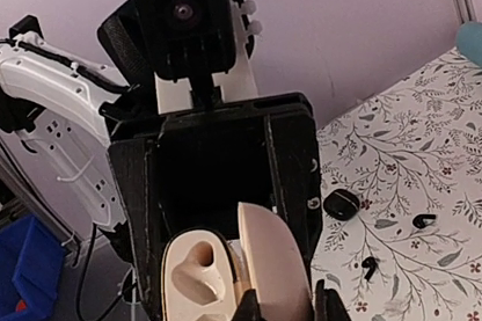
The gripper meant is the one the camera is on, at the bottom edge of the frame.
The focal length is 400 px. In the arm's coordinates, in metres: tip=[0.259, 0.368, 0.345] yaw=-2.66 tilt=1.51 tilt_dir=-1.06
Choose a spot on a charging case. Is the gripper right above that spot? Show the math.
Charging case: pixel (206, 279)
Where the gripper would land: (291, 305)
Offset right in the image ≈ -0.023 m
Offset up in the image ≈ 0.010 m
Image right, in the arm's axes = (cos(yaw), sin(yaw)) = (cos(-2.66), sin(-2.66)) = (-0.886, -0.463)
Image up, in the arm's axes = (-sin(yaw), cos(yaw)) = (0.463, -0.886)
Move = offset right * image right + offset up * image up = -0.023 * (-0.886, -0.463) + 0.010 * (0.463, -0.886) = (0.025, 0.002) m
Target = tip + move = (0.259, 0.368) + (0.025, 0.002) = (0.284, 0.370) m
Length of the move = sqrt(0.025^2 + 0.002^2) = 0.025 m
Lined up (within 0.02 m)? 0.025 >= 0.02, so no
